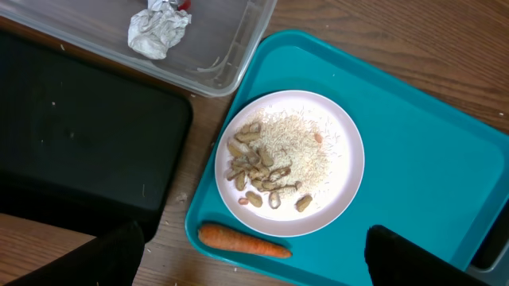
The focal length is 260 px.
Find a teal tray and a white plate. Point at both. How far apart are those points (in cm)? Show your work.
Teal tray: pixel (433, 191), depth ≈ 36.6 cm
White plate: pixel (285, 223), depth ≈ 34.2 cm
Gap in the image plane ≈ 22.0 cm
Depth gap = 36.6 - 34.2 = 2.4 cm
Straight-line distance = sqrt(gap in the image plane^2 + depth gap^2) = sqrt(22.0^2 + 2.4^2) = 22.1 cm
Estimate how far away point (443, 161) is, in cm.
35.9
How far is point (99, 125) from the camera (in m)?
0.299
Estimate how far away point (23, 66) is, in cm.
27.9
